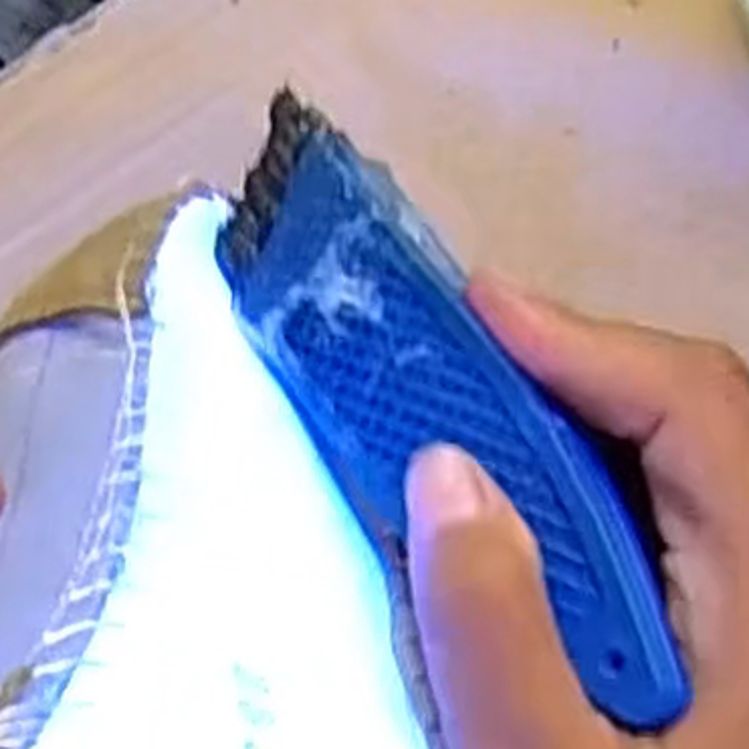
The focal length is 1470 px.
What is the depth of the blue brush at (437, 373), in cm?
24.6
